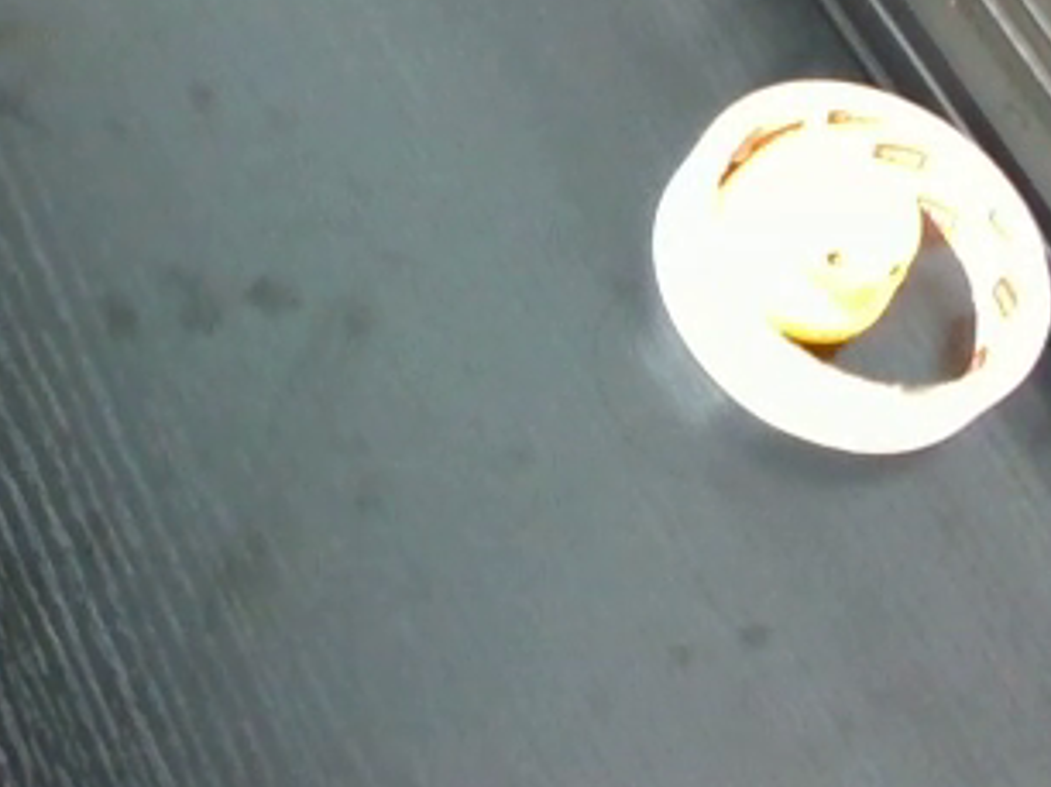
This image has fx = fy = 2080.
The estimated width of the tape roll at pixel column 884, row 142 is 92 mm.
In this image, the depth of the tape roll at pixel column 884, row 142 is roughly 520 mm.
